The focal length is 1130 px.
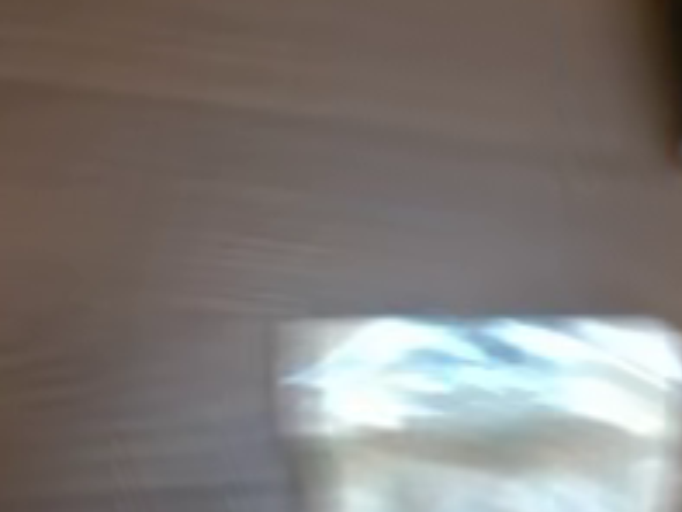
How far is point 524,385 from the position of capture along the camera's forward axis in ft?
1.398

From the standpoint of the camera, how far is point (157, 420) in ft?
1.467

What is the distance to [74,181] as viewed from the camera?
464 millimetres

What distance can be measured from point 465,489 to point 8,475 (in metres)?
0.177

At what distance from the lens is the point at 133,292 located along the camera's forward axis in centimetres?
45.7

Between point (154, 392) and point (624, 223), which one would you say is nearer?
point (154, 392)

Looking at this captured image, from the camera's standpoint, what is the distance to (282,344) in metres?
0.462

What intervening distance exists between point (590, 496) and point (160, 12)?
0.872 ft

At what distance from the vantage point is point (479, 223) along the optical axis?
0.490 meters

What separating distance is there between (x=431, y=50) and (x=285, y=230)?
10.5cm

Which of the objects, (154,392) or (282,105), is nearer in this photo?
(154,392)

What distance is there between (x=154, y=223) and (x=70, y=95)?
0.063m

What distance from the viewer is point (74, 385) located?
0.445 metres

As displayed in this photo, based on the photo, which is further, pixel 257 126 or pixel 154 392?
pixel 257 126

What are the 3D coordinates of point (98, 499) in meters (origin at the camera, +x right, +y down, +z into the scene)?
(-0.096, 0.096, 0.436)

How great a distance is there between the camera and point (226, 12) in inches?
19.37

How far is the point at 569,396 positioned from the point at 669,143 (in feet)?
0.500

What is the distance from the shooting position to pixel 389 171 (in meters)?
0.488

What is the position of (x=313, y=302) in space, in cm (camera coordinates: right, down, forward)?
(-1.2, 2.0, 46.8)

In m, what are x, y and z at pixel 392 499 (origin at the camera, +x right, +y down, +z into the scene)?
(0.020, 0.093, 0.420)

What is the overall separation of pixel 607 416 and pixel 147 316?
0.609 feet
